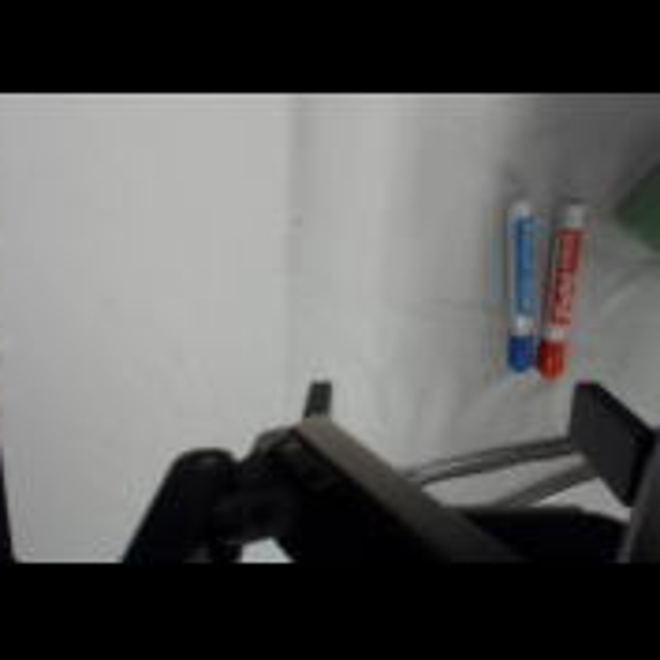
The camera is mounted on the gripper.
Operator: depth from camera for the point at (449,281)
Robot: 34.1 centimeters.
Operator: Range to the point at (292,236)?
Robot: 37.7 centimeters.
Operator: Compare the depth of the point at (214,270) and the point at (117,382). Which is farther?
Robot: The point at (117,382).
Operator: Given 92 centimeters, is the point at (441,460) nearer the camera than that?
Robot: Yes.
